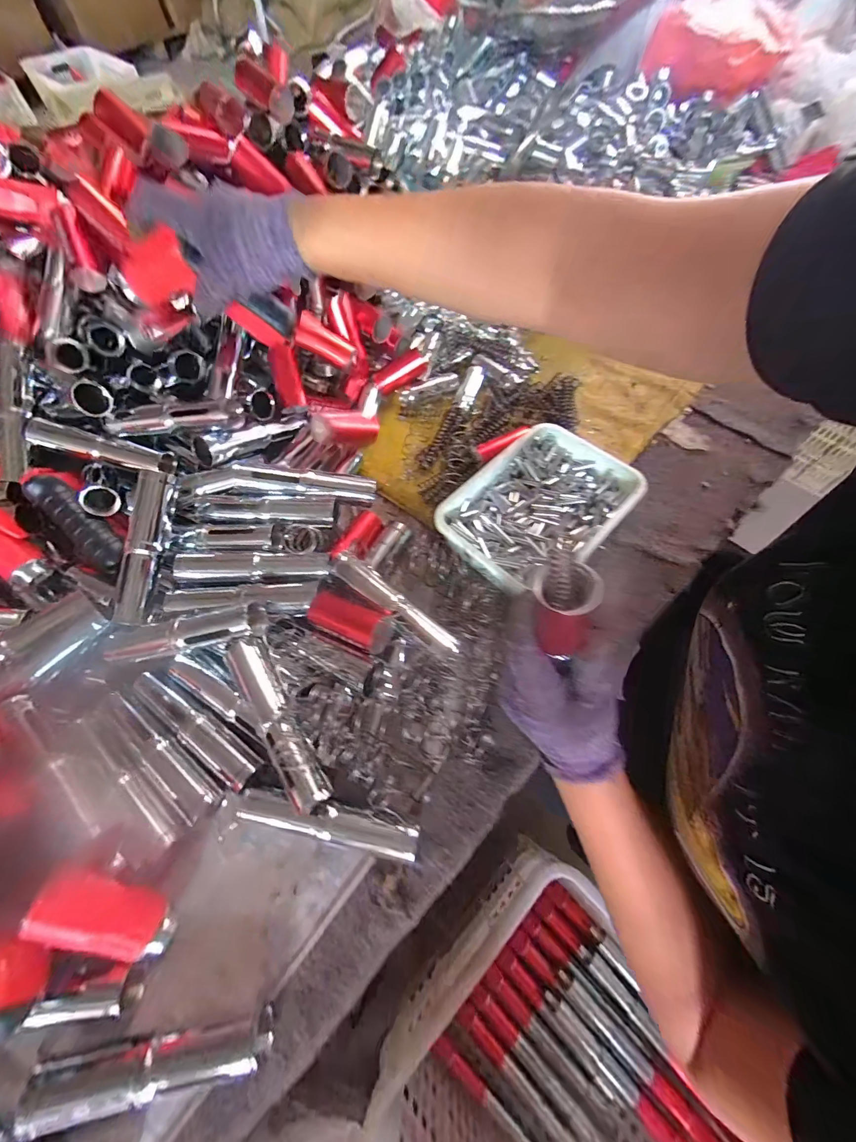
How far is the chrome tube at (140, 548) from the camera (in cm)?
32.0
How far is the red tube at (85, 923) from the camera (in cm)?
23.8
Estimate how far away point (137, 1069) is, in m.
0.216
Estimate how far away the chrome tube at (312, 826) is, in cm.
28.1
